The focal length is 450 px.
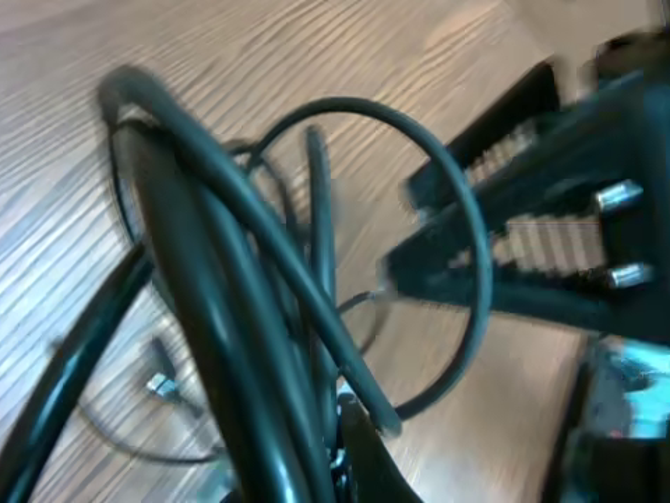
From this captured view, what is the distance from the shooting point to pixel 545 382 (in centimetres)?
47.3

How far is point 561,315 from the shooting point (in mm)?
126

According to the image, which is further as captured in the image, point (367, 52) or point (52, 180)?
point (367, 52)

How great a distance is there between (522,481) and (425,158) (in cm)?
33.1

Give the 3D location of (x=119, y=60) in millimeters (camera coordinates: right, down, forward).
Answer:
(-172, -152, 359)

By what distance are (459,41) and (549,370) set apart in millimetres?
430

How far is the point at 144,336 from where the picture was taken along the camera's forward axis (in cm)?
30.3

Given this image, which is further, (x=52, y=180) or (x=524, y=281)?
(x=52, y=180)

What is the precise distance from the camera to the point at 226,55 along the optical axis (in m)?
0.412

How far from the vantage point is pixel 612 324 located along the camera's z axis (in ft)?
0.398

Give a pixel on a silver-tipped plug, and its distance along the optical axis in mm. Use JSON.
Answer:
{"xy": [158, 384], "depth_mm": 298}

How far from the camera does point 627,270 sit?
115 mm

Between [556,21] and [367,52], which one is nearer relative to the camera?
[367,52]

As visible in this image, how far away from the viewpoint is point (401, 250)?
0.135 m

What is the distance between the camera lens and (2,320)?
0.879 ft

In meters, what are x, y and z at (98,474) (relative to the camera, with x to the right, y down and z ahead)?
(-0.141, 0.133, 0.267)

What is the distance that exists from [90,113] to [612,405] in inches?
22.04

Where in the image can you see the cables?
(233, 280)

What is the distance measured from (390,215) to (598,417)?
0.295 metres
